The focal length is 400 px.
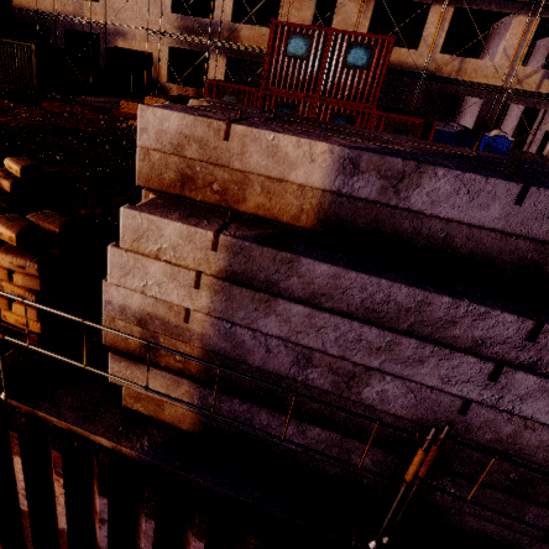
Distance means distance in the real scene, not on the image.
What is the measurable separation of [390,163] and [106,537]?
14.7ft

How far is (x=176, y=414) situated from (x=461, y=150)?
13.4 ft

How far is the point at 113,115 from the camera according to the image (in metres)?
20.0

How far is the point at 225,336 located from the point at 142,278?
0.89 metres

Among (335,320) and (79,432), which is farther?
(79,432)

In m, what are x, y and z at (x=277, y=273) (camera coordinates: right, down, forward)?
(0.02, -0.01, 3.11)

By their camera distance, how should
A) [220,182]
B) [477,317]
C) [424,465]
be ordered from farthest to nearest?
[220,182], [424,465], [477,317]

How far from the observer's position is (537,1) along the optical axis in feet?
64.1

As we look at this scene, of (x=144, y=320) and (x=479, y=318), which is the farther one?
(x=144, y=320)

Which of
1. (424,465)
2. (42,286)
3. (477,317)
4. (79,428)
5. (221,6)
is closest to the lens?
(477,317)

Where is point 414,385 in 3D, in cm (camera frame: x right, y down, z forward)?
(107, 85, 320)

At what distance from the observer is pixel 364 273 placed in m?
2.95

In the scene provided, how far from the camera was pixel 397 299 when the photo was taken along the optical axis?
2.96 m

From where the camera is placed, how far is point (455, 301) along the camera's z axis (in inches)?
113

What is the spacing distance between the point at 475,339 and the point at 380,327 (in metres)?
0.64

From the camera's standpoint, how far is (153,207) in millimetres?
3344

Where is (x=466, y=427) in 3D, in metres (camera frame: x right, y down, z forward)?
(1.48, 1.17, 3.25)

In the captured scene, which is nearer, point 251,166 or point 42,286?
point 251,166

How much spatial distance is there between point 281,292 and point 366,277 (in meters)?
0.67

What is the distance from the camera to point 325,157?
3.23 metres

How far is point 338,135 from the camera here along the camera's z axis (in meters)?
3.75

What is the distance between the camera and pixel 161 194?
12.0ft

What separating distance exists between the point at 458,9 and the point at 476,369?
27772mm
